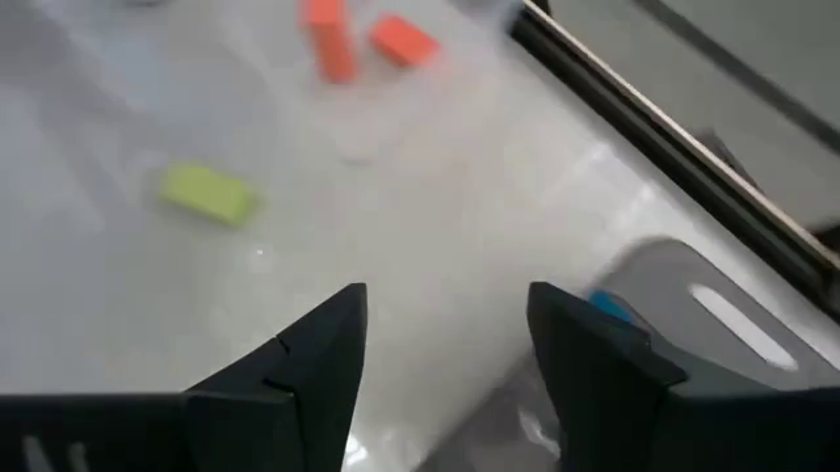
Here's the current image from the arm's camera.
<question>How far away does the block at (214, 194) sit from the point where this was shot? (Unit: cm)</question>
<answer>30.3 centimeters</answer>
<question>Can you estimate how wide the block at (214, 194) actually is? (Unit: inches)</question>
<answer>1.2 inches</answer>
